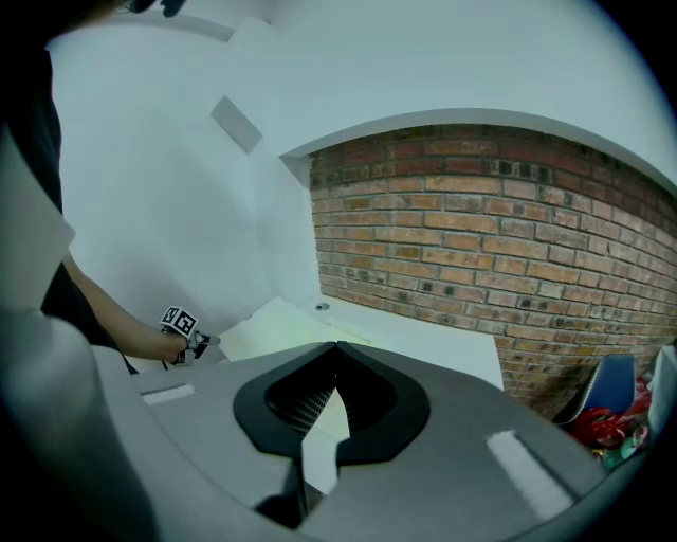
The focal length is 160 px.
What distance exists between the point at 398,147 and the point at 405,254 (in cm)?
37.6

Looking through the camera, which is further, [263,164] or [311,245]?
[311,245]

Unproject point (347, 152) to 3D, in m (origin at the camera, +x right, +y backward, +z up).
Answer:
(0.032, -0.541, 0.445)

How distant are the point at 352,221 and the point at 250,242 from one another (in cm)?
46.3

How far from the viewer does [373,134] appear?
46.4 cm

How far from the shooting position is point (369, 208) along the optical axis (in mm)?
573

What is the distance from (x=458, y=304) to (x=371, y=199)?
0.50 m

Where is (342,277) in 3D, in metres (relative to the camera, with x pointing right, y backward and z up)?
(0.014, -0.748, -0.050)

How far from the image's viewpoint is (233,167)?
1.716ft

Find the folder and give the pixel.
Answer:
(276, 323)

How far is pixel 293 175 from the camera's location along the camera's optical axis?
0.61 m

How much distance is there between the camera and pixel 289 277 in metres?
0.72

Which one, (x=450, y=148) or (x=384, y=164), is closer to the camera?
(x=450, y=148)

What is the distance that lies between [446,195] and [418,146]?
184 mm

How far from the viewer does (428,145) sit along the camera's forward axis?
0.39m

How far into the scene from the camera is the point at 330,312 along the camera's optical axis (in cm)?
70.6

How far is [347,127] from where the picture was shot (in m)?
0.37
